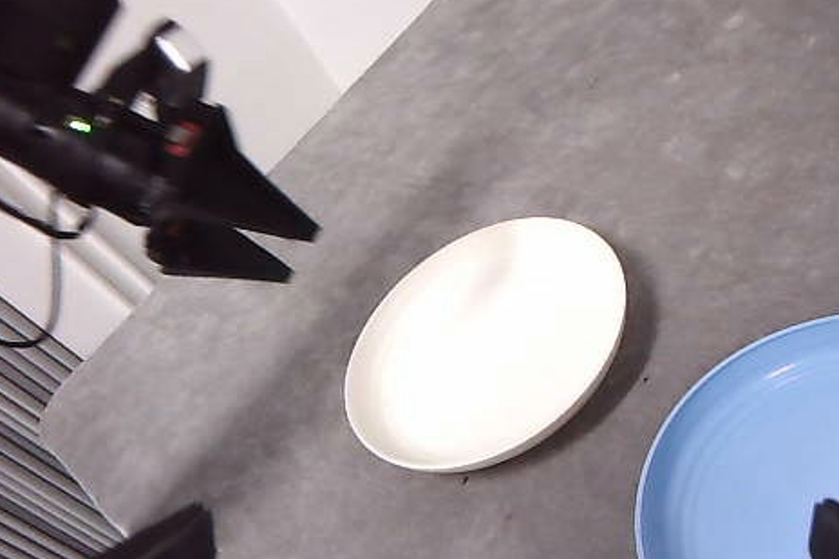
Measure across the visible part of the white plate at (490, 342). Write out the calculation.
Actual span ≈ 19.5 cm
Edge pixels: (361, 441), (612, 253)
Apparent span = √((612 − 361)² + (441 − 253)²) = 314 px
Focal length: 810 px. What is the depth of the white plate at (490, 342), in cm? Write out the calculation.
Distance = focal length × actual span ÷ apparent span = 810 × 19.5 ÷ 314 = 50.3 cm
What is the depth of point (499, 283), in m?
0.57
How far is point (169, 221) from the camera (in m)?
0.43
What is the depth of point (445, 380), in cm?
53.6
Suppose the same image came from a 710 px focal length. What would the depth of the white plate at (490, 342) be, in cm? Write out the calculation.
Distance = focal length × actual span ÷ apparent span = 710 × 19.5 ÷ 314 = 44.1 cm
